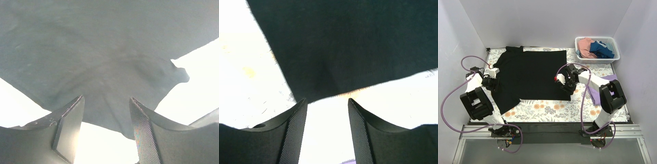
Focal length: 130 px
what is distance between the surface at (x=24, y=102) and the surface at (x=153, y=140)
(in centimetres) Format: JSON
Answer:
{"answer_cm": 19.4}
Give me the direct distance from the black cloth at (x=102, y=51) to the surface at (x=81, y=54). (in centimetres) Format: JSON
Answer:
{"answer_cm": 3.2}
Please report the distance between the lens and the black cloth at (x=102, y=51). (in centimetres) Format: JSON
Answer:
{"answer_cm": 20.5}
